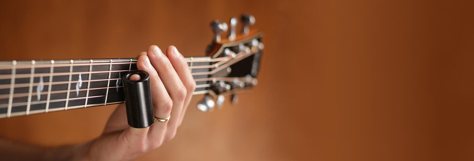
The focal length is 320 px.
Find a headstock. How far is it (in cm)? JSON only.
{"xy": [232, 61], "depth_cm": 43.6}
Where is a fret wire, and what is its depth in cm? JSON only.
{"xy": [11, 88], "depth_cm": 27.4}
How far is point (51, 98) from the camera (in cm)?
29.3
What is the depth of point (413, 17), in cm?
59.2
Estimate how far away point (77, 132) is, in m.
0.578
